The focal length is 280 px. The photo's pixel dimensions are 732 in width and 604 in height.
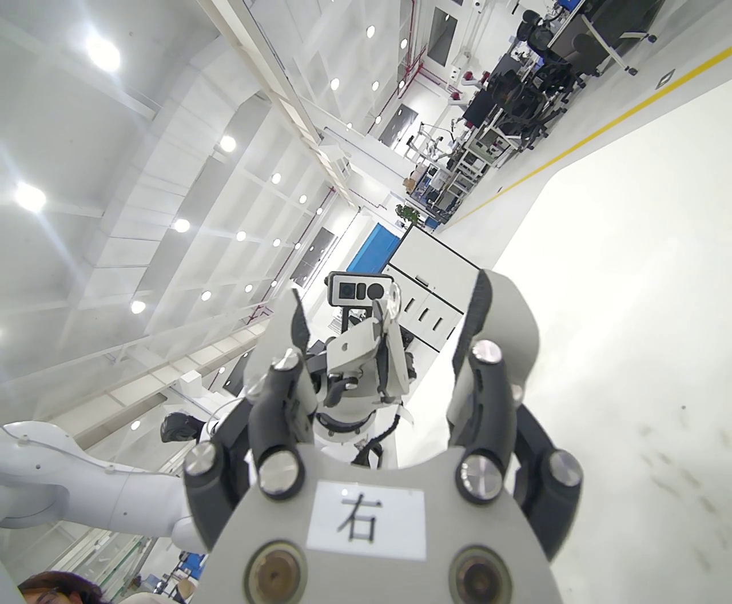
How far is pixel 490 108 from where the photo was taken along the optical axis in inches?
176.71

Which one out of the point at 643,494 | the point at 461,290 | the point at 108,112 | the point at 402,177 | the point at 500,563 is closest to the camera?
the point at 500,563

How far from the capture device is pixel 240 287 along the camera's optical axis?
21.337 ft

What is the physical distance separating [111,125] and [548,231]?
4.20 metres

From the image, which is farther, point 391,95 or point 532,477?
point 391,95

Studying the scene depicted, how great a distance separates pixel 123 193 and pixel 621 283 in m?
4.41

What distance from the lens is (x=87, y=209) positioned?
3030mm

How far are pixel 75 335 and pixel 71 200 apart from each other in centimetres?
215.2

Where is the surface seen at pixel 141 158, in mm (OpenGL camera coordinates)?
(-2654, 1502, -3081)

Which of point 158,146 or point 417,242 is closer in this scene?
point 417,242

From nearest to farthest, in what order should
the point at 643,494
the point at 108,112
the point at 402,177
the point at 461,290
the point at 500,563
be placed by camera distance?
the point at 500,563, the point at 643,494, the point at 461,290, the point at 108,112, the point at 402,177

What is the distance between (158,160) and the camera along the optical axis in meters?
3.18

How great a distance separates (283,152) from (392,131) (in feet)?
9.47

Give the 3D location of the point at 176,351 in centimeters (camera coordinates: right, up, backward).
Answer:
(-403.9, -140.8, -567.1)

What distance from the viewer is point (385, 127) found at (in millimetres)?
6876

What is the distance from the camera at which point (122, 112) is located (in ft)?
9.12

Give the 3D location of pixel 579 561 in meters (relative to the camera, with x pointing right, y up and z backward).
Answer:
(0.140, -0.182, -0.157)

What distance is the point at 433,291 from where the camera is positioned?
2.20 meters

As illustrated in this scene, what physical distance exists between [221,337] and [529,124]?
7.70 m

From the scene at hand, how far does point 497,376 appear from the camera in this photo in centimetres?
8.1

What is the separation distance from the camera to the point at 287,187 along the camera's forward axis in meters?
6.01

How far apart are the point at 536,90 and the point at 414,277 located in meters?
3.94

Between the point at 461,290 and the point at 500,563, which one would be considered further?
the point at 461,290
